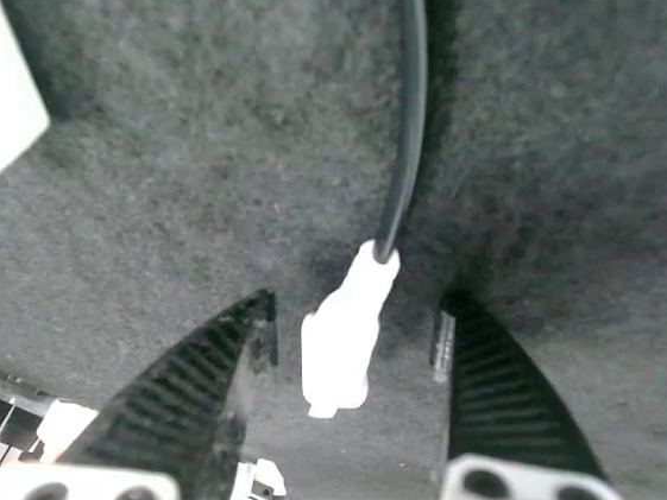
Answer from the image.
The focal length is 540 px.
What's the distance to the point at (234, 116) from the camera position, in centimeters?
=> 9.0 cm.
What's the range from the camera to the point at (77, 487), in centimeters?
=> Estimated at 7.4 cm.
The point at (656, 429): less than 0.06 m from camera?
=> no
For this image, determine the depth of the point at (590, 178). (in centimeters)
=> 8.5 cm, roughly.
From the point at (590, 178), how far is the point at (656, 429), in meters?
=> It comes to 0.092 m.
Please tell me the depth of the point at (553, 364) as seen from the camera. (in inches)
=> I'd say 5.1 in.
